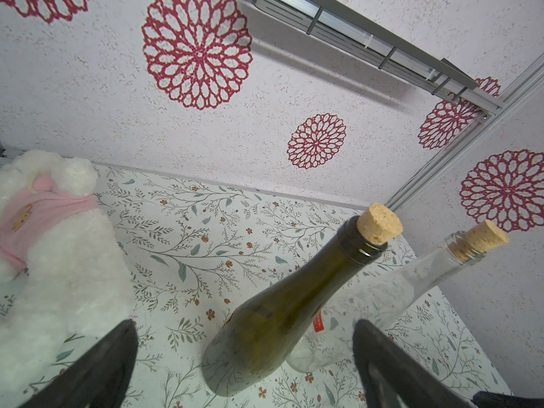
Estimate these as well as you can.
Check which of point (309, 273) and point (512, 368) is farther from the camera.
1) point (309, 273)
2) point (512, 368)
2
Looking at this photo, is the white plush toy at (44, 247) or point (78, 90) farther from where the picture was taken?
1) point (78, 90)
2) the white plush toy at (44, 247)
1
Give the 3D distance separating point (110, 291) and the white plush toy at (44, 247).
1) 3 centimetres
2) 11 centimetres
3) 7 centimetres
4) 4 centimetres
2
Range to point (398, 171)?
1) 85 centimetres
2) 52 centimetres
1
